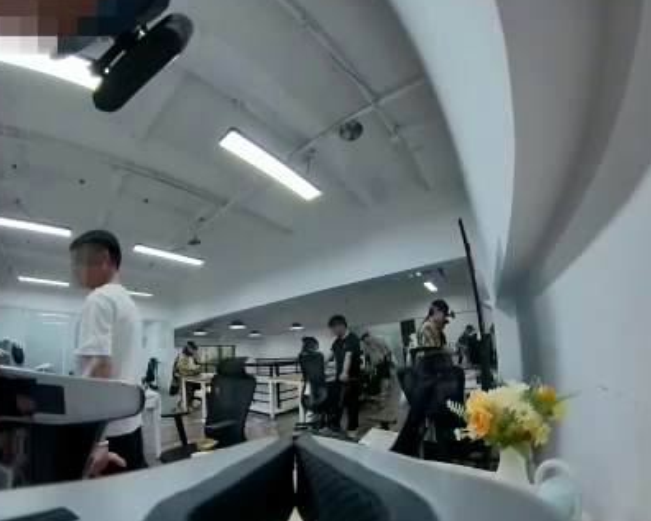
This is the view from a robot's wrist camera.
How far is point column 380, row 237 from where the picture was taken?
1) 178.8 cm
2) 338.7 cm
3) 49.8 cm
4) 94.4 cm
2)
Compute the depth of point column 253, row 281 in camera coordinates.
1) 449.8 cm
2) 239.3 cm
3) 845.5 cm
1)
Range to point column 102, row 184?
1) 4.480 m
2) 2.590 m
2)
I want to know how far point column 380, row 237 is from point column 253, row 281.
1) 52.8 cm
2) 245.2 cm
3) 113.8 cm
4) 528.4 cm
2)
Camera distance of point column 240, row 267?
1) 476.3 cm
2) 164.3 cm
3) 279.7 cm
1)
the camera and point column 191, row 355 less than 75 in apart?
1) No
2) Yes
1)
